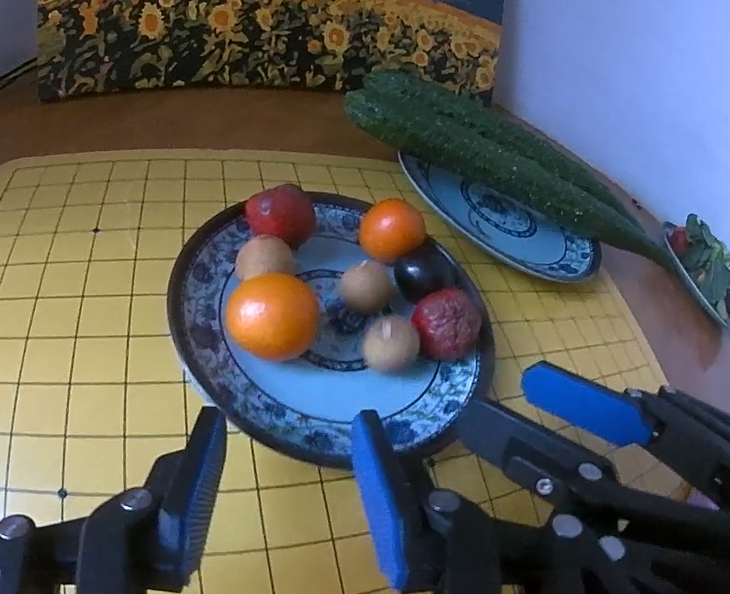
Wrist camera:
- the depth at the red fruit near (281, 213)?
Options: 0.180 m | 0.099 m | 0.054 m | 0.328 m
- 0.180 m
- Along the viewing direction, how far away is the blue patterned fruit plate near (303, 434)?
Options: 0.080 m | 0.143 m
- 0.143 m
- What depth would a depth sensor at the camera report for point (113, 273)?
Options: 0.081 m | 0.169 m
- 0.169 m
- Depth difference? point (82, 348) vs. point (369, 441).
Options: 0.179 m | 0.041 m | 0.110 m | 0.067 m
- 0.041 m
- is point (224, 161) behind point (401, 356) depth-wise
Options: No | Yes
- Yes
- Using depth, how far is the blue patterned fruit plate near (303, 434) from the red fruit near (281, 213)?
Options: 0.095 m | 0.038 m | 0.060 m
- 0.095 m
